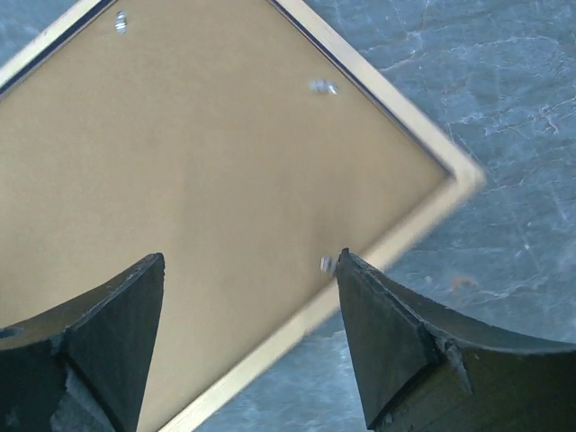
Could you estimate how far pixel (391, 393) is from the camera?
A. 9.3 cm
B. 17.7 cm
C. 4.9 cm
A. 9.3 cm
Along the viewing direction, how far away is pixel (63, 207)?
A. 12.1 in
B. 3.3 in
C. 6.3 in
A. 12.1 in
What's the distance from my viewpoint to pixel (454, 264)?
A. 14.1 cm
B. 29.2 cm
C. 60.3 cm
B. 29.2 cm
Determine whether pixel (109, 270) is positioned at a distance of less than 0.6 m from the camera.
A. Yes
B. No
A. Yes
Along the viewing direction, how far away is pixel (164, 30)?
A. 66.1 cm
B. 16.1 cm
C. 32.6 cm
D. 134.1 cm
C. 32.6 cm
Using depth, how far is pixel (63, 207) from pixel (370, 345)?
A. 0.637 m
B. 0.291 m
B. 0.291 m
